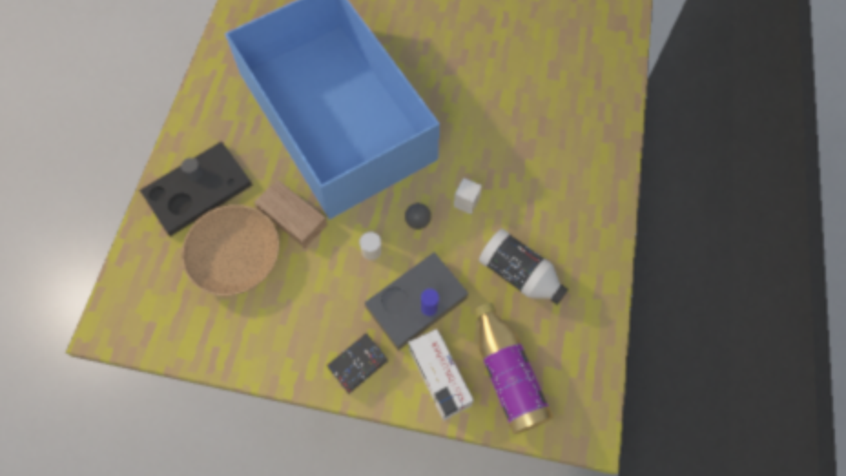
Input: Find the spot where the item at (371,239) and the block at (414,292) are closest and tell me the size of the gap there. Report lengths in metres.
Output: about 0.054 m
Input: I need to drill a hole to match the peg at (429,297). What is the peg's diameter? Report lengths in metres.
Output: about 0.025 m
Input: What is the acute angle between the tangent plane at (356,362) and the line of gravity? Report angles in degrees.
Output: about 90°
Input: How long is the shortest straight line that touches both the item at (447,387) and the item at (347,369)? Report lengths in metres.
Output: about 0.036 m
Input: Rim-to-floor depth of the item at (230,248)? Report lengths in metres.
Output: about 0.031 m
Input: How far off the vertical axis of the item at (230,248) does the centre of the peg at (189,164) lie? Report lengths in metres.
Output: about 0.160 m
